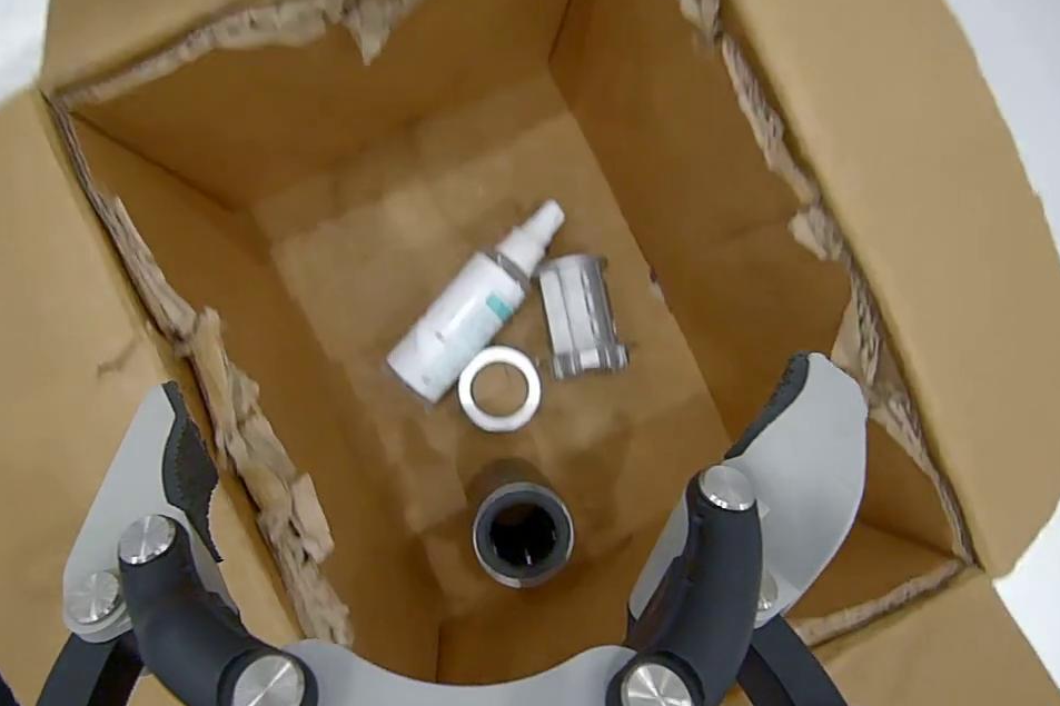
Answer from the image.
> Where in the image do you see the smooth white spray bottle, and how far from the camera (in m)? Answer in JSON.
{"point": [469, 308], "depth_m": 0.303}
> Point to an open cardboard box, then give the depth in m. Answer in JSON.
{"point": [425, 128], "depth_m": 0.334}
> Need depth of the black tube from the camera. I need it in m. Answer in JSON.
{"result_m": 0.290}
